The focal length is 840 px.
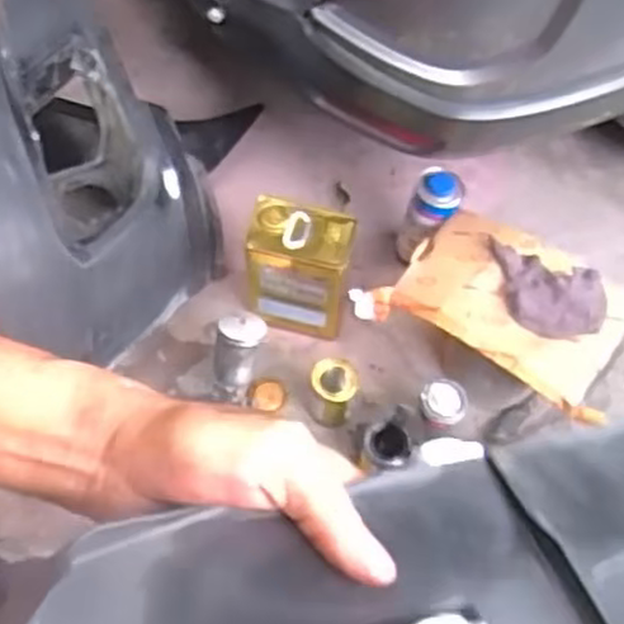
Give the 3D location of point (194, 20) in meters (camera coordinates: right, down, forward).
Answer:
(-0.238, -0.590, 1.670)

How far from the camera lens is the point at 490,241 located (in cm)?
132.4

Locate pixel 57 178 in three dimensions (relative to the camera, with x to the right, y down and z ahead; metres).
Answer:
(-0.408, -0.215, 1.331)

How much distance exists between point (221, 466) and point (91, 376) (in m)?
0.074

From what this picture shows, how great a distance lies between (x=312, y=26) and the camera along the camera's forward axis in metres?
1.115

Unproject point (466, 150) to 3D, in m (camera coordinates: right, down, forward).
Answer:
(0.218, -0.230, 1.185)

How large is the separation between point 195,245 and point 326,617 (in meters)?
1.117

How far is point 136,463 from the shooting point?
0.335 meters

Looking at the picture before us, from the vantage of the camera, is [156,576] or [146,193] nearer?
[156,576]

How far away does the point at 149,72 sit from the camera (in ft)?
5.587

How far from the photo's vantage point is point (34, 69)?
1.272 m

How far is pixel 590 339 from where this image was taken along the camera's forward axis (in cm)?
124.7

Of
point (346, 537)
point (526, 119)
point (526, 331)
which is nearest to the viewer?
point (346, 537)

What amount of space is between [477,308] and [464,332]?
48 mm

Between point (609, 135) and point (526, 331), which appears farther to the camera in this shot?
point (609, 135)

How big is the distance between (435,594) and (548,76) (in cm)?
94.6

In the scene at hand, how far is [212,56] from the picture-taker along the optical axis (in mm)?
1653

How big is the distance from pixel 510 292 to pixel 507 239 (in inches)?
3.83

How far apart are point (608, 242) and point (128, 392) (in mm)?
1396

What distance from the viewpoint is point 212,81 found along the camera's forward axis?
5.478ft

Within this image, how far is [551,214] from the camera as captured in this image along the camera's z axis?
1.614 m

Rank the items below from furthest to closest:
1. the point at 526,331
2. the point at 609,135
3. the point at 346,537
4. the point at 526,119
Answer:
the point at 609,135 → the point at 526,331 → the point at 526,119 → the point at 346,537
